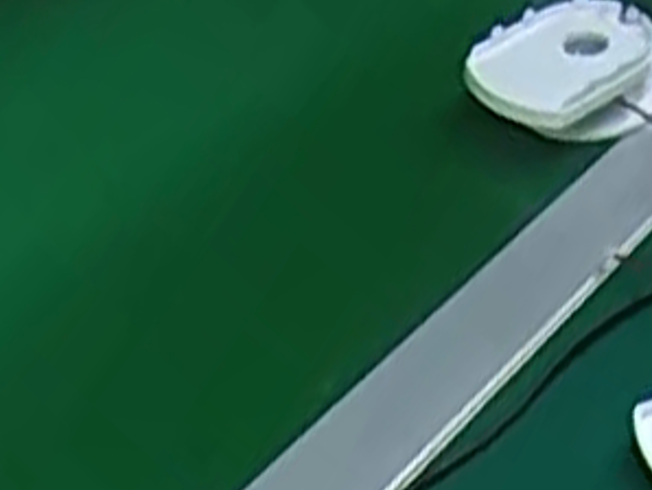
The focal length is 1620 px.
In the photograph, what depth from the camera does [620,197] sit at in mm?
724

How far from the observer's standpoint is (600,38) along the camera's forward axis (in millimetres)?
700

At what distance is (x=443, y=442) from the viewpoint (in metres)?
0.518

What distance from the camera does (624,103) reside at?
68.8 centimetres

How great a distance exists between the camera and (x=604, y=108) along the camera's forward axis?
686 mm

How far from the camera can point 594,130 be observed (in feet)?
2.267

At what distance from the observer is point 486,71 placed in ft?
2.266
